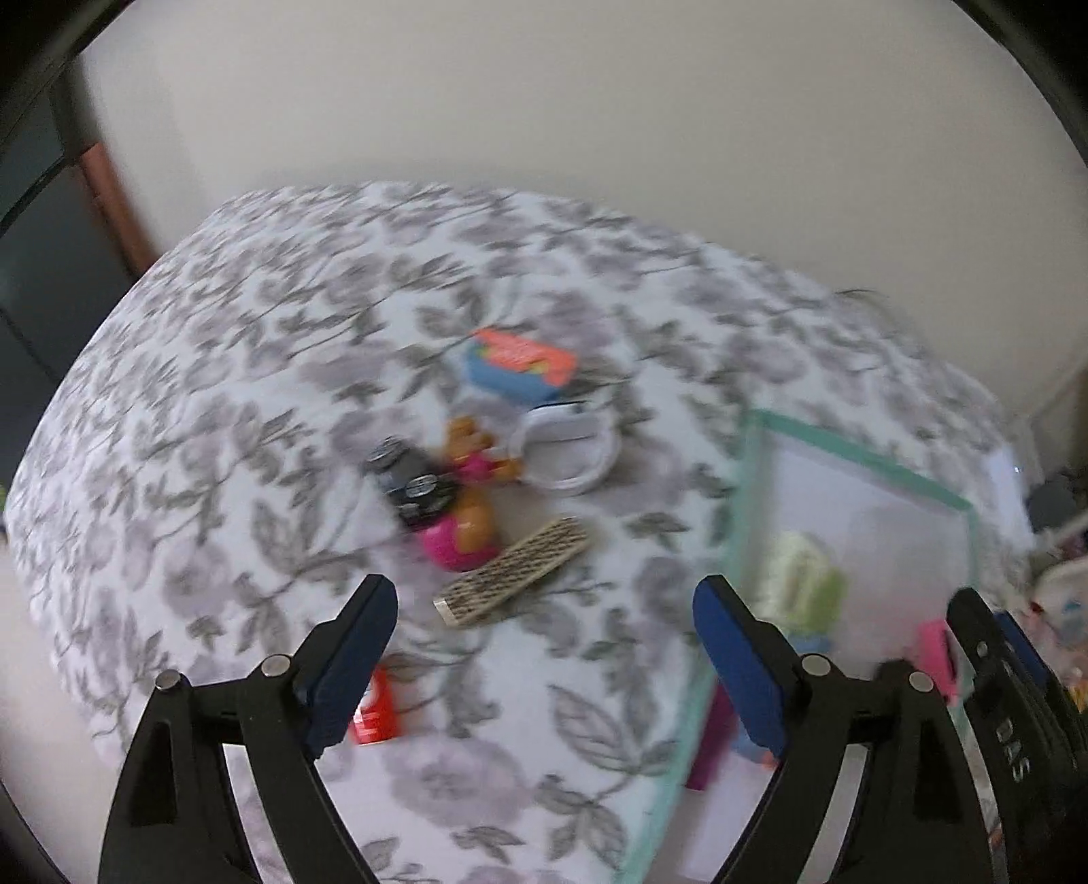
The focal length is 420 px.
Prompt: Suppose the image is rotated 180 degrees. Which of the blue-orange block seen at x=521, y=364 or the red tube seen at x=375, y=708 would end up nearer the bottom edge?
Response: the blue-orange block

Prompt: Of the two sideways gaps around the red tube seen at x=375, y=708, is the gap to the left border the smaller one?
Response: yes

